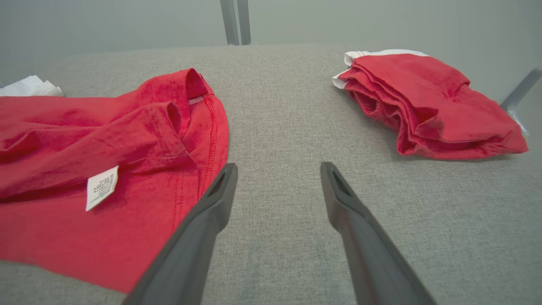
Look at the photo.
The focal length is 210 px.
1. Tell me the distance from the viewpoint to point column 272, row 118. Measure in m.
0.237 m
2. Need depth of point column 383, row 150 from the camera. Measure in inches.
8.3 in
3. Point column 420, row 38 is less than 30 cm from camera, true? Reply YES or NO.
NO
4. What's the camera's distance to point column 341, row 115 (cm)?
24.2 cm
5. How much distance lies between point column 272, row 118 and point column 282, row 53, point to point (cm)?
17.7 cm
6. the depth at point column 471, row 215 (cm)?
17.2 cm
